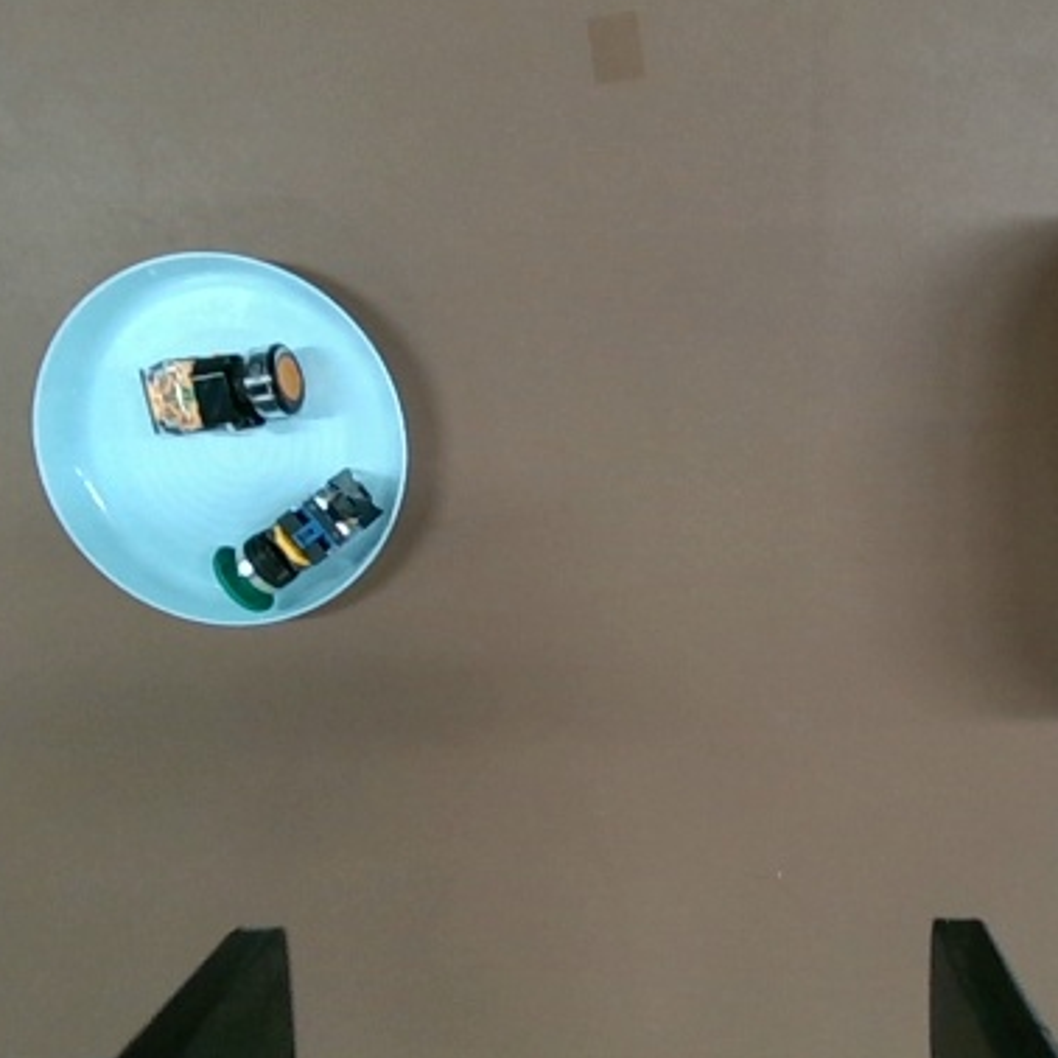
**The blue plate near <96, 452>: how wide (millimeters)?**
It measures about 189 millimeters.

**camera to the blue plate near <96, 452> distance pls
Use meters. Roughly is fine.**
Depth: 0.55 meters.

